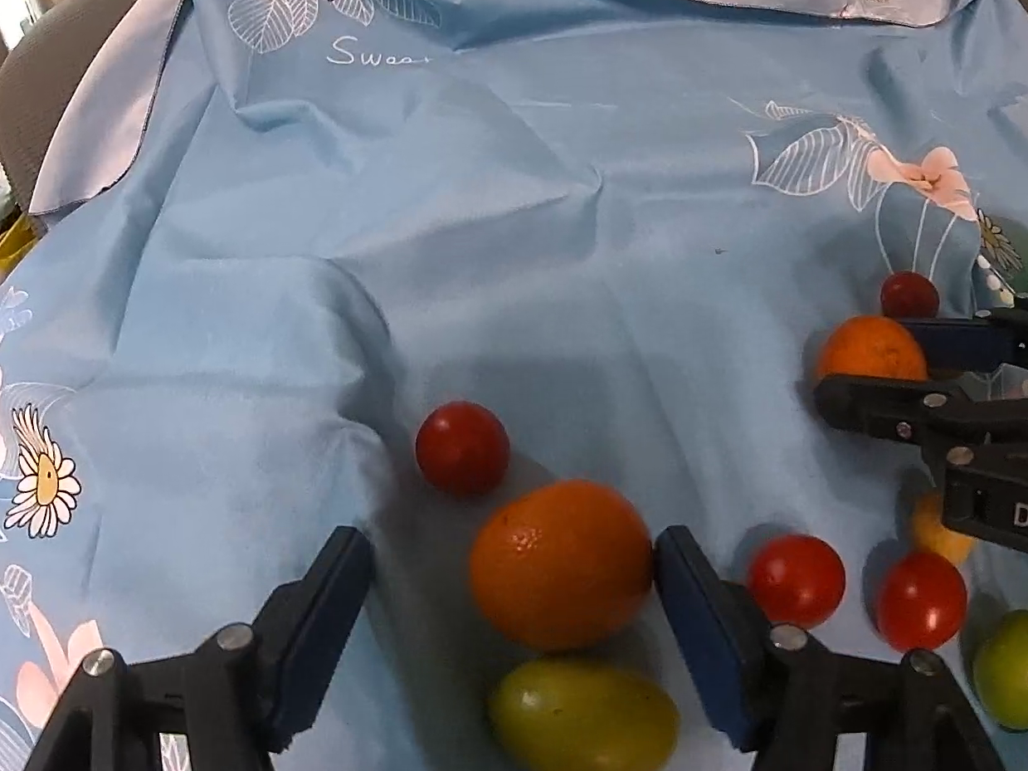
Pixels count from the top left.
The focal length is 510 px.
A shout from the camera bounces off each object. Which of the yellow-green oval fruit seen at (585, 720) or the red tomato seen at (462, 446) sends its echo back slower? the red tomato
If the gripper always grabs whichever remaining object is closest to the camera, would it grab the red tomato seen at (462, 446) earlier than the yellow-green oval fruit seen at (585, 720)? no
